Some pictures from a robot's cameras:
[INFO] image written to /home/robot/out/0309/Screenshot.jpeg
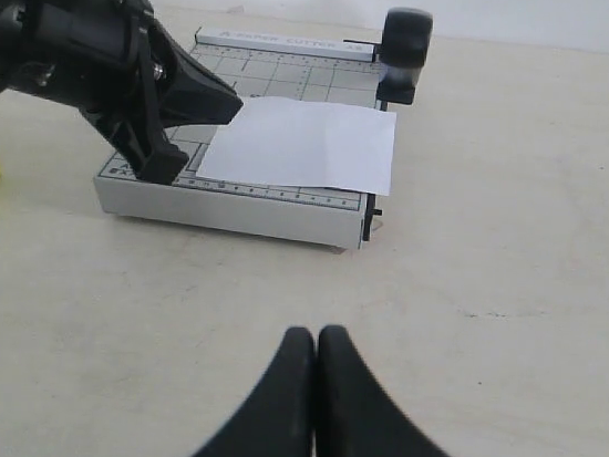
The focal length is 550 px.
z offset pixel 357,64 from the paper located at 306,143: 9.2 centimeters
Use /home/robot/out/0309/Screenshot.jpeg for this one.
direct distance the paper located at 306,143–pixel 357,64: 13.3 centimeters
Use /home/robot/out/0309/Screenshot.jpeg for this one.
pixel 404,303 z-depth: 33.6 centimeters
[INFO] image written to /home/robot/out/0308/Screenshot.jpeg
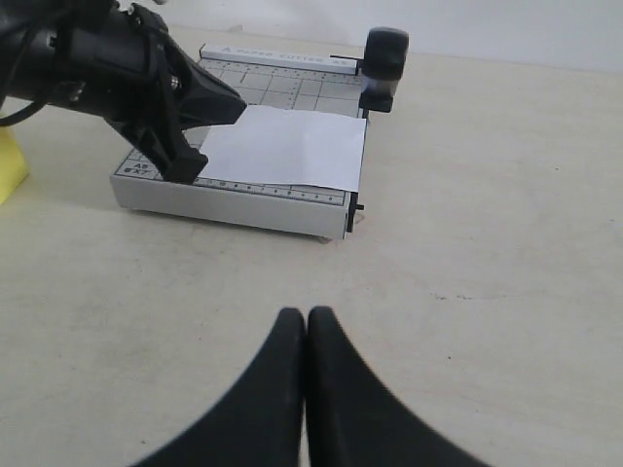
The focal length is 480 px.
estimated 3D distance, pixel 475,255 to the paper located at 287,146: 16.8 centimeters
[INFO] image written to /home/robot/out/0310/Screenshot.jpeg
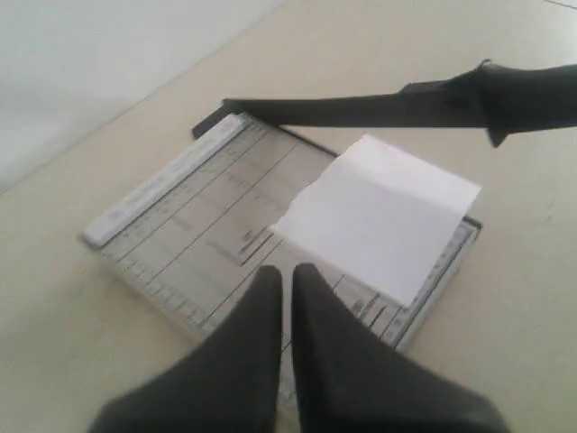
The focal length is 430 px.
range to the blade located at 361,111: 29.8 centimeters
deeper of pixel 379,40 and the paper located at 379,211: pixel 379,40
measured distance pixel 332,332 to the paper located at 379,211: 24.6 centimeters
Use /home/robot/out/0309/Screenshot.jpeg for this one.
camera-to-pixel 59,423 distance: 28.1 centimeters
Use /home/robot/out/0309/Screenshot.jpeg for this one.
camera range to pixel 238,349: 31.2 centimeters
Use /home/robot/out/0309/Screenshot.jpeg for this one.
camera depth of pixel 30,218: 38.6 centimeters
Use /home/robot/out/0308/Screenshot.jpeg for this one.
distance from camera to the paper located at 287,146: 39.0 centimeters
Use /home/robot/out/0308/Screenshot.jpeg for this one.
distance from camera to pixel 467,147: 46.6 centimeters
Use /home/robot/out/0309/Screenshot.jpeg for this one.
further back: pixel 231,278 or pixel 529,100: pixel 529,100
